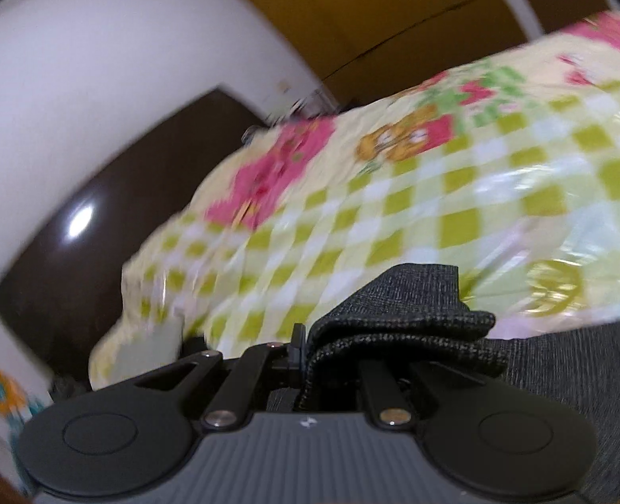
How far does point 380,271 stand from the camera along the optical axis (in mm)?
358

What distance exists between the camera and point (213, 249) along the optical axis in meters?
0.810

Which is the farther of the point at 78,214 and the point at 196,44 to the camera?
the point at 196,44

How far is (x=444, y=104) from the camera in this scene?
0.610m

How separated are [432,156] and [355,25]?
6.343ft

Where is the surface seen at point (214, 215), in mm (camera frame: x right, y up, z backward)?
(-307, 120, -912)

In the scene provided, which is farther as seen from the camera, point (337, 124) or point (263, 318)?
point (337, 124)

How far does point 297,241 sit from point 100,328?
2.581ft

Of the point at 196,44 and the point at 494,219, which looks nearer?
the point at 494,219

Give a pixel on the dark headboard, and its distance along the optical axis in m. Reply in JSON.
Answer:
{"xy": [93, 216], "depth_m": 0.895}

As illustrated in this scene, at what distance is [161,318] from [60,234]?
595 mm

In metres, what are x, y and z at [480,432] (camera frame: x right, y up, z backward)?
(0.036, -0.037, -0.045)

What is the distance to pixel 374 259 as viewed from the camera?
388mm

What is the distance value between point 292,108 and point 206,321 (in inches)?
55.21

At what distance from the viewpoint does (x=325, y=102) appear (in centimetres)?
173.5

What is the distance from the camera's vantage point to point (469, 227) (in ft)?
1.002

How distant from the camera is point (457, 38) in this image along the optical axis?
1441 mm

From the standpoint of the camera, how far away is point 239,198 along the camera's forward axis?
0.959 m
